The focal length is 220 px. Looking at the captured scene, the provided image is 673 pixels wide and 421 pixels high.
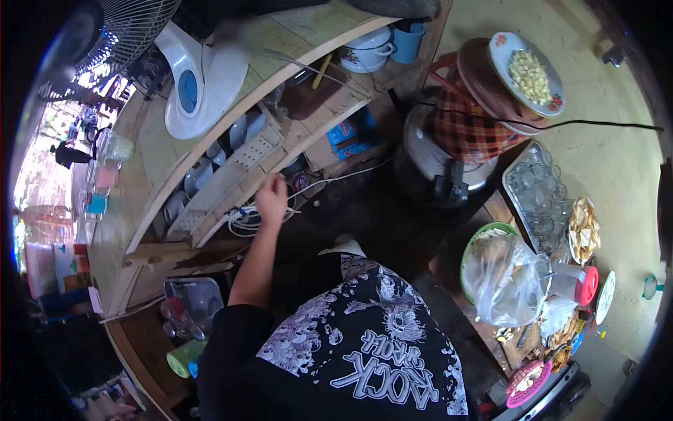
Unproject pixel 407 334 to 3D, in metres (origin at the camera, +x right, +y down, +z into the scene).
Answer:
(0.083, 0.164, 0.247)

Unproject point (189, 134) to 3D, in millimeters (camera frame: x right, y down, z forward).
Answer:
(-329, -163, 347)

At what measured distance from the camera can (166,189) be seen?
37.7 cm

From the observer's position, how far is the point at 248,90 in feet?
1.167

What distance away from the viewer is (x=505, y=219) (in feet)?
1.829

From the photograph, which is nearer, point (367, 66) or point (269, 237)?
point (269, 237)

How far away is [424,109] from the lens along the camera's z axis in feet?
2.213

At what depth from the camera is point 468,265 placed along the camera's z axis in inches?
19.17

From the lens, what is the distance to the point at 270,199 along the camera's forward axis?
0.472 m

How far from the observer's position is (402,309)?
11.17 inches

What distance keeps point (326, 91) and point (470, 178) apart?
0.567 metres

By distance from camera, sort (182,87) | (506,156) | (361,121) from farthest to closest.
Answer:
(361,121), (506,156), (182,87)

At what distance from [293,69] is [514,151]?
73.5 centimetres

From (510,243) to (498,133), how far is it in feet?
0.943

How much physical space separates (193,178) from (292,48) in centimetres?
60.9

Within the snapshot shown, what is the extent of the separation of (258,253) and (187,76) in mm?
430

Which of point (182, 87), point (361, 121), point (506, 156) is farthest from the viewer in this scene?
point (361, 121)

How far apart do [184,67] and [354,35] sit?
392 millimetres

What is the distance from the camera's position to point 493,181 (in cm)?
62.1

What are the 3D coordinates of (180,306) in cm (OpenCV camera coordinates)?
(-66.9, 38.4, 61.8)

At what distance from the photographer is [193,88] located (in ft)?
1.025

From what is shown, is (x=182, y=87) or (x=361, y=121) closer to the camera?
(x=182, y=87)

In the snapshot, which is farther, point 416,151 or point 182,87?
point 416,151
